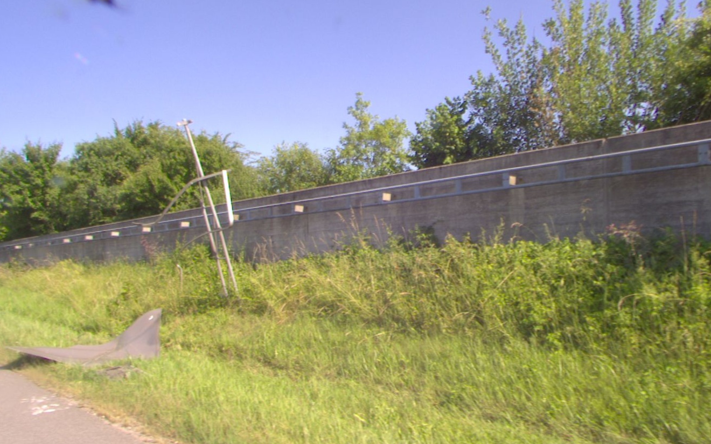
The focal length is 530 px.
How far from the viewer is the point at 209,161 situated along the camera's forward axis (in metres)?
18.2

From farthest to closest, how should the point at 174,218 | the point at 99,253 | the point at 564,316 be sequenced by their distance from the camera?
the point at 99,253, the point at 174,218, the point at 564,316

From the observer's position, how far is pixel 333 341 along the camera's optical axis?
7.75m

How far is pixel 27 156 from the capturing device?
95.3 feet

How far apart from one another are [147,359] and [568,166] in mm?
6558

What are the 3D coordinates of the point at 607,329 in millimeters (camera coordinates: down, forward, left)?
(1097, 5454, -2704)

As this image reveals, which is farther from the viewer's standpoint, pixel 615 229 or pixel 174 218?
pixel 174 218

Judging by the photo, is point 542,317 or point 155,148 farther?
point 155,148

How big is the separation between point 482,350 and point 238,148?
1670 cm

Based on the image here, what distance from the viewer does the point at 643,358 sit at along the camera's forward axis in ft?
16.4

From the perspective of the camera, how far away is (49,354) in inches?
313

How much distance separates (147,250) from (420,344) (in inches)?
395

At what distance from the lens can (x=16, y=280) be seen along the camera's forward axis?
22.4 metres

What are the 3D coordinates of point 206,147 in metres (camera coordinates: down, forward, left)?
(-2.51, 19.26, 5.26)

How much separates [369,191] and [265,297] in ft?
8.74

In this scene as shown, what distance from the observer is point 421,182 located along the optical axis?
359 inches

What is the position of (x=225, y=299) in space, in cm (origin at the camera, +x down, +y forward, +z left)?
(151, 1077, 260)

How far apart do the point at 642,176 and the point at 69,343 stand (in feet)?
34.3

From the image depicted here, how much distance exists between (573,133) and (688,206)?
2.72 meters

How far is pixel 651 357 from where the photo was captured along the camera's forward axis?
16.4ft

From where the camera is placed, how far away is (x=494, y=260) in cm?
737

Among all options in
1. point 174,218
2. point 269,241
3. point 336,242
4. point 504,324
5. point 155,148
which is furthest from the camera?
point 155,148

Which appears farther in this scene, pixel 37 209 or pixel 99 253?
pixel 37 209
